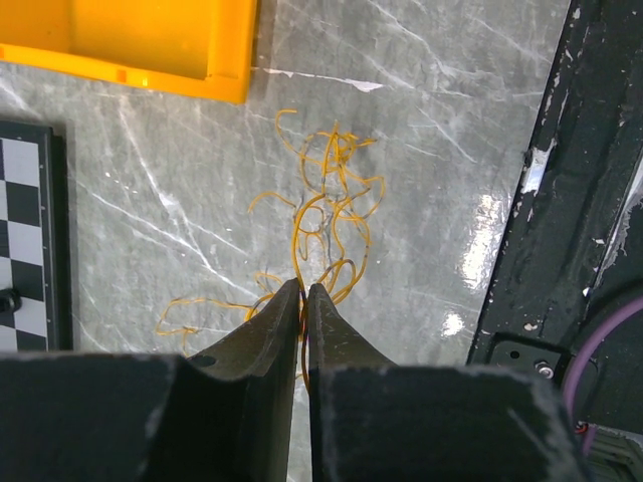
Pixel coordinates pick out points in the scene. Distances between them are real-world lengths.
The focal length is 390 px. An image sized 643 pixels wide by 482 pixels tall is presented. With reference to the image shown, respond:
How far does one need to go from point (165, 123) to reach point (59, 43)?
0.101 metres

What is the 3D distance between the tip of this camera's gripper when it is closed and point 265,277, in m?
0.179

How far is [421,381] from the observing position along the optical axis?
3.3 centimetres

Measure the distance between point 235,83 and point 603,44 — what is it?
22.9 centimetres

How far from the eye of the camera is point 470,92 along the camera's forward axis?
0.259 meters

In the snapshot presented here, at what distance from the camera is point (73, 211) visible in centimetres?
35.4

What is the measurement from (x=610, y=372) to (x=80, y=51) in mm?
468

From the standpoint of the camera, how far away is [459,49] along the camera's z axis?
0.836 feet

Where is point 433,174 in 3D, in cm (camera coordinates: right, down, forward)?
(8.0, -4.9, 27.6)

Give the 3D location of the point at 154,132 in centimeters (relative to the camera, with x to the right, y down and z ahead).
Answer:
(-13.5, -9.1, 31.8)

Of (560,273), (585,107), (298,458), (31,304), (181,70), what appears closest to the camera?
(298,458)

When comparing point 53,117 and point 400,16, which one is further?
point 53,117

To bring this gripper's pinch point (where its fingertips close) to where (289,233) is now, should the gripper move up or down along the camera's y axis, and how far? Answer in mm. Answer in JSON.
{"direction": "up", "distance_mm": 26}

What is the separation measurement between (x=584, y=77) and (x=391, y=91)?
0.389ft

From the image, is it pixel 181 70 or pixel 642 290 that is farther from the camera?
pixel 181 70

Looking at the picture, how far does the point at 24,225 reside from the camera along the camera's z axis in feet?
1.129

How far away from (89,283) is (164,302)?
80 millimetres

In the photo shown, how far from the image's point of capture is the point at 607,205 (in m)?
0.252

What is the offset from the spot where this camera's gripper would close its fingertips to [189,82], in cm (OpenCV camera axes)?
(-7.5, -11.7, 9.2)

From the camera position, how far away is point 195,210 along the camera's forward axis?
325 mm

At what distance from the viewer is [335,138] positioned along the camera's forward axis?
286 millimetres

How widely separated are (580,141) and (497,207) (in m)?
0.063

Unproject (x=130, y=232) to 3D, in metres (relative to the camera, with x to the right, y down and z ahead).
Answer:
(-0.167, -0.010, 0.345)

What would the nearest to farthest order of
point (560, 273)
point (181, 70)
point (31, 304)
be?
point (560, 273) < point (181, 70) < point (31, 304)

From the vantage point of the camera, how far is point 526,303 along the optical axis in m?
0.279

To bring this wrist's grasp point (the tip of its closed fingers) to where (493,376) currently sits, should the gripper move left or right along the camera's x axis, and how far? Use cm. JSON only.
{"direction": "right", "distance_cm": 2.1}

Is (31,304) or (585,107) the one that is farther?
(31,304)
